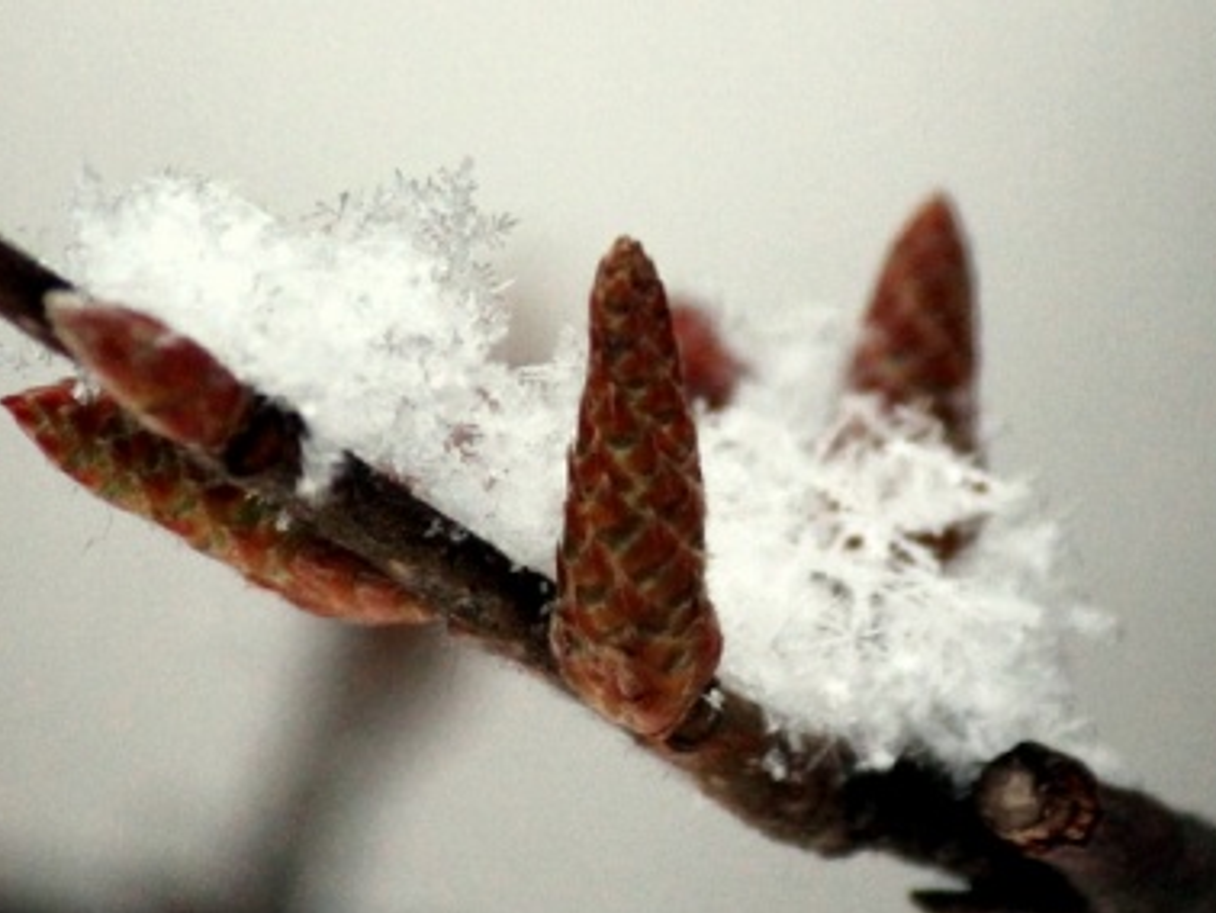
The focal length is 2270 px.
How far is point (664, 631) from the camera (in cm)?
5.7
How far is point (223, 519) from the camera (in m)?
0.057
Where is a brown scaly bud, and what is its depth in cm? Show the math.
Pixel: (632, 515)
Edge pixels: (625, 239), (638, 734)
Apparent size = sqrt((638 - 625)^2 + (734 - 239)^2) = 495 px
Physical size ≈ 1.2 cm
Distance = focal length * physical size / apparent size = 2270 * 1.2 / 495 = 5.5 cm
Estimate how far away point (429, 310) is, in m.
0.060
